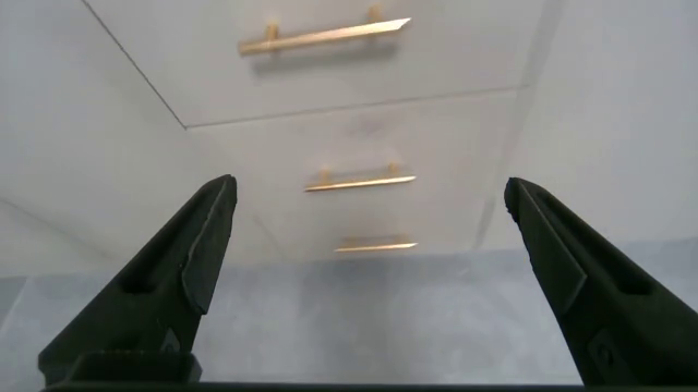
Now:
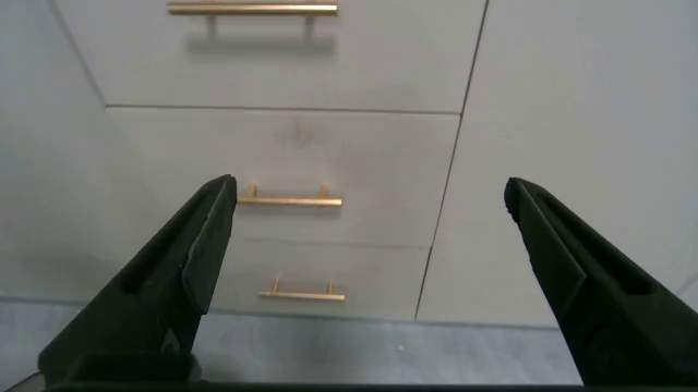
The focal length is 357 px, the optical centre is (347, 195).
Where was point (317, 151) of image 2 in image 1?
[384, 137]
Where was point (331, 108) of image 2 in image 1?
[395, 102]
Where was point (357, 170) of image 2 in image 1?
[420, 146]
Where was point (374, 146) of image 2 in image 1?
[436, 126]
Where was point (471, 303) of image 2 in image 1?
hidden
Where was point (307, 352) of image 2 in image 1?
[382, 287]
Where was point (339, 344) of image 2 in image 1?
[409, 278]
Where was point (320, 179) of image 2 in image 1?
[387, 158]
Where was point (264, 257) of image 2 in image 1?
[340, 221]
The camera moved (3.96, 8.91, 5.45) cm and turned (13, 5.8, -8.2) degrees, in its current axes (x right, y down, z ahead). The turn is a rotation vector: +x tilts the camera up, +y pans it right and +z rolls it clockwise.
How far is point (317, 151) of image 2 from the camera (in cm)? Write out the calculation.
Same point in image 1: (384, 137)
Lens distortion: small
Corrected for the turn = (384, 137) rotated by (-13, -5.8, 8.2) degrees = (350, 222)
Shift in y = 222 - 151 = 71 px
Pixels from centre = 222 - 195 = 27 px
Depth = (focal length × move down - pixels from centre × move ahead) / shift = (357 × 8.91 - 27 × 5.45) / 71 = (3180.87 - 147.15) / 71 = 3033.72 / 71 = 42.7 cm
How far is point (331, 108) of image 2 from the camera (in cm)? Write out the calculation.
Same point in image 1: (395, 102)
Lens distortion: small
Corrected for the turn = (395, 102) rotated by (-13, -5.8, 8.2) degrees = (364, 190)
Shift in y = 190 - 108 = 82 px
Pixels from centre = 190 - 195 = -5 px
Depth = (focal length × move down - pixels from centre × move ahead) / shift = (357 × 8.91 - (-5) × 5.45) / 82 = (3180.87 - (-27.25)) / 82 = 3208.12 / 82 = 39.1 cm
